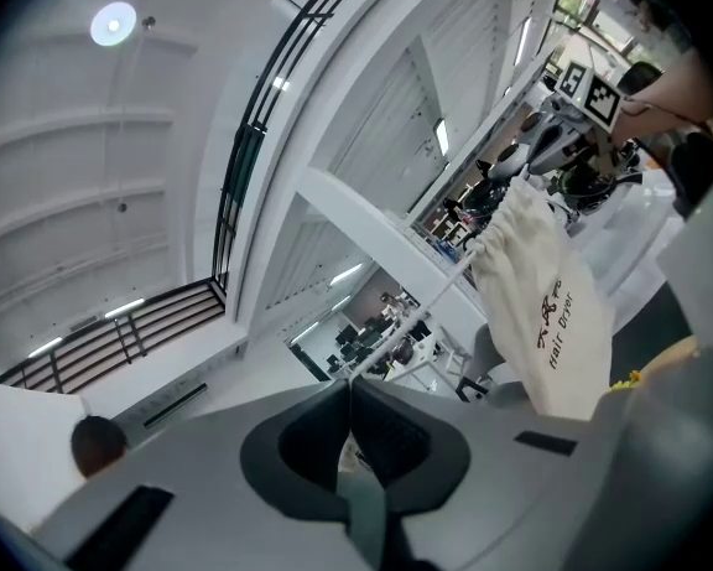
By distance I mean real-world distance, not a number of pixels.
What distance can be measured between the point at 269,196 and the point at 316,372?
560.5 centimetres

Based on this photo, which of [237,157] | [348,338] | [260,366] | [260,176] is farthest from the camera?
[348,338]

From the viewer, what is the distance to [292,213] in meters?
1.456

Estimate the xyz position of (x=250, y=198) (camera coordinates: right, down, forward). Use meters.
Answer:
(-0.912, -0.758, 1.399)

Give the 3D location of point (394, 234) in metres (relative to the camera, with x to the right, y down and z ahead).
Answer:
(0.226, -0.303, 1.088)

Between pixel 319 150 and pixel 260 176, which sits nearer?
pixel 319 150

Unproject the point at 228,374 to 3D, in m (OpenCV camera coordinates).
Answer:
(-2.345, 1.655, 2.826)

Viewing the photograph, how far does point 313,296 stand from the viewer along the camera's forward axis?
406.5 centimetres

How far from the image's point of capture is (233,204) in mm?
1983

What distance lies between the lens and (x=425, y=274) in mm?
1083

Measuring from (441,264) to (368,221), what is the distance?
53.0 cm

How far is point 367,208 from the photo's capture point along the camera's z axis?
111.6cm

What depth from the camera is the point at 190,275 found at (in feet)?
11.677

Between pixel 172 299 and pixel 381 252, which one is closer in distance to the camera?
pixel 381 252

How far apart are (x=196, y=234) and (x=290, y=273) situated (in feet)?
8.098

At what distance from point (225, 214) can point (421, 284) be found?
2.539 metres

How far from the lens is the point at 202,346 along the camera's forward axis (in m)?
2.018

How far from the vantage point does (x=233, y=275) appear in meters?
1.929

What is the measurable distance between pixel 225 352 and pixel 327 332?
3.961 metres

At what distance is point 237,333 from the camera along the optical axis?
244.2 cm

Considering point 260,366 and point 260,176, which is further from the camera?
point 260,366

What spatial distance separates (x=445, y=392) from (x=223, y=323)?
345.0 cm

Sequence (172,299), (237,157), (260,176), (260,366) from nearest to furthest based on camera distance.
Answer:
(260,176)
(237,157)
(172,299)
(260,366)
